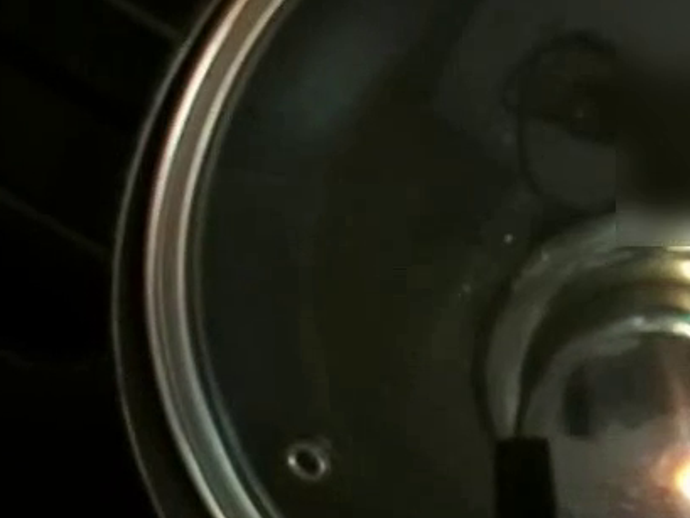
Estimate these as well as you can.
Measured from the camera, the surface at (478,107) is 215 millimetres away.
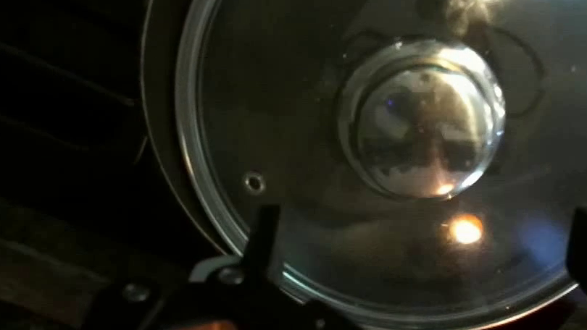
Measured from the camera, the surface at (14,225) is 345 millimetres away.
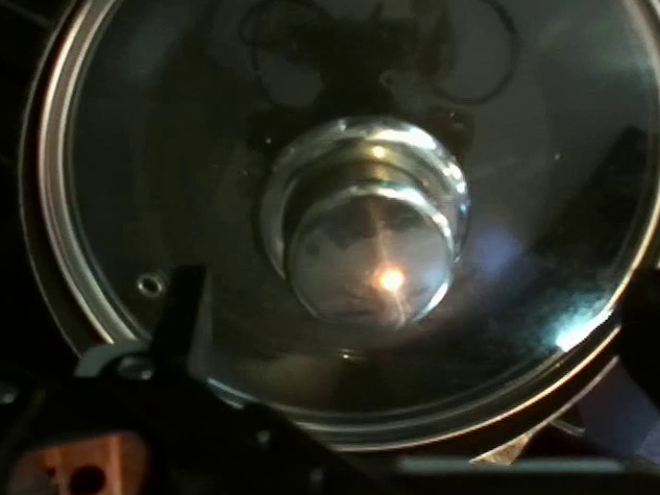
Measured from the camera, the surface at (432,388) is 240 millimetres away.
